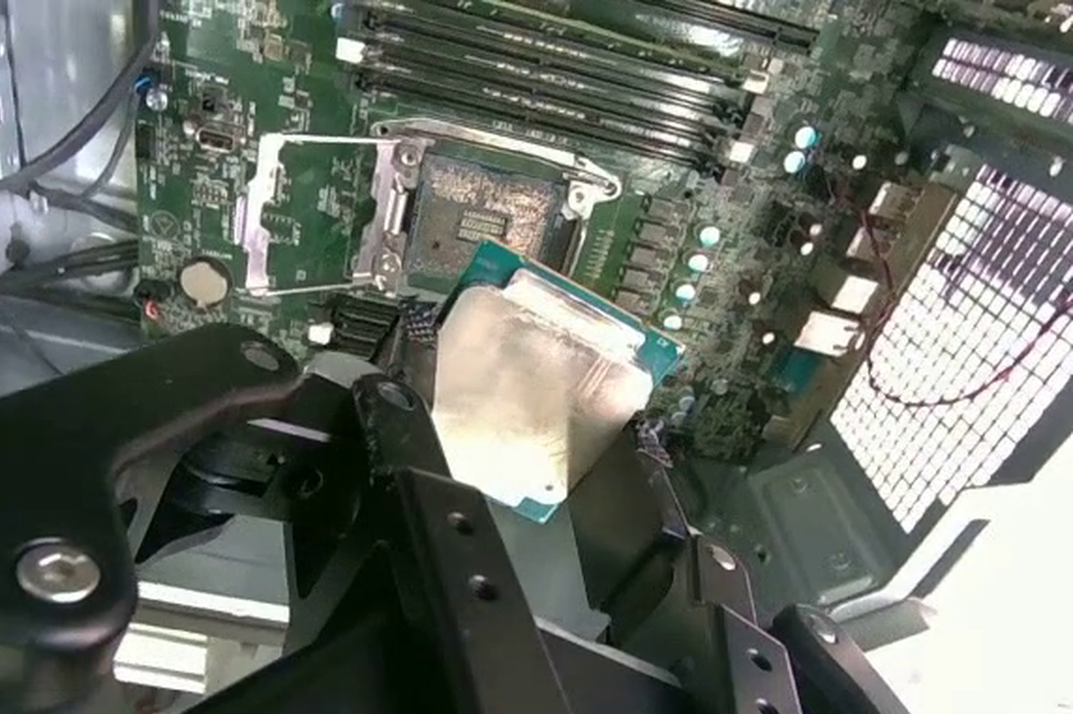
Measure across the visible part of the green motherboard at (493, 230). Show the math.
Actual span ≈ 29.6 cm
Opposite edges: (143, 230), (852, 230)
Span in pixels = 852 − 143 = 709 px
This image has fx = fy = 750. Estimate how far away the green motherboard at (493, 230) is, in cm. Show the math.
Distance = focal length × actual span / span in pixels = 750 × 29.6 / 709 = 31.3 cm
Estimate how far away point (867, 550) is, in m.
0.268
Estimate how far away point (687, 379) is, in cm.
35.3
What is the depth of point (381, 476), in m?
0.094
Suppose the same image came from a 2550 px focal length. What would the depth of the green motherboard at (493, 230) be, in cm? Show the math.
Distance = focal length × actual span / span in pixels = 2550 × 29.6 / 709 = 106.5 cm
